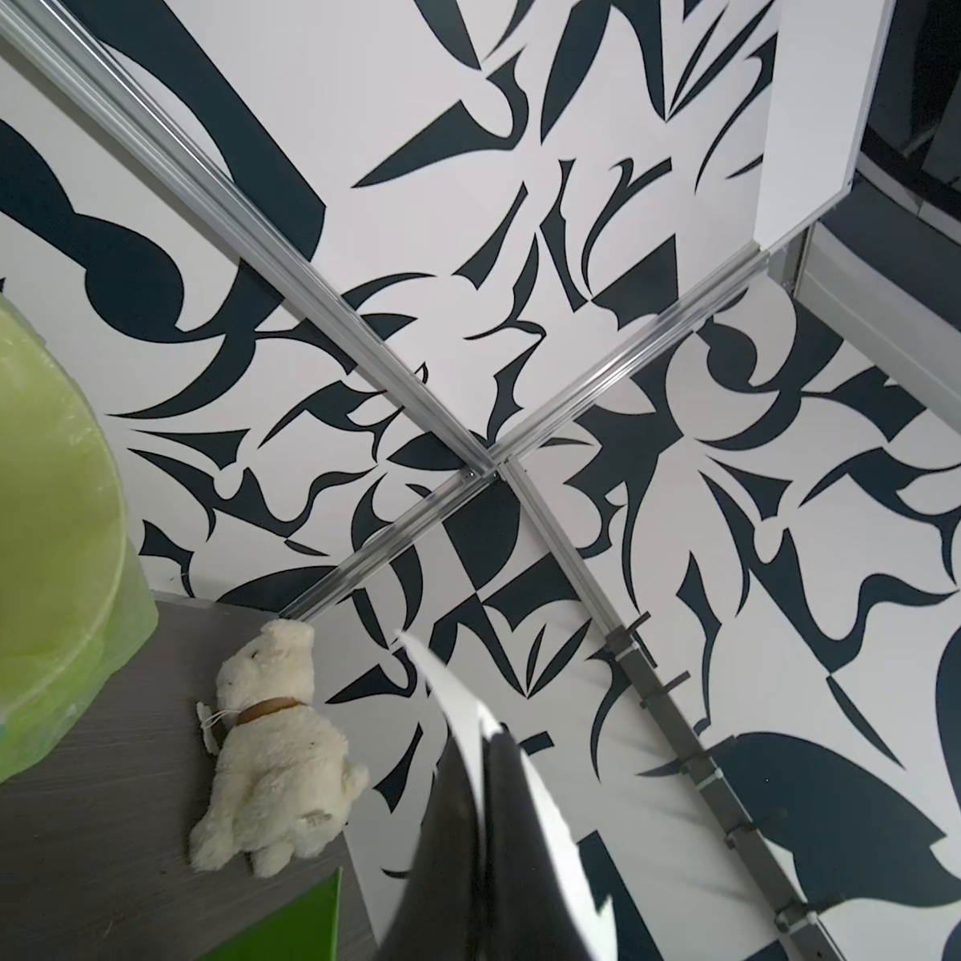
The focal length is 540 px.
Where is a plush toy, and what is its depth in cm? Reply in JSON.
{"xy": [287, 786], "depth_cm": 55.1}
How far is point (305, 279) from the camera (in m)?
0.472
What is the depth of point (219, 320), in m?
0.501
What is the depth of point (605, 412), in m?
0.863
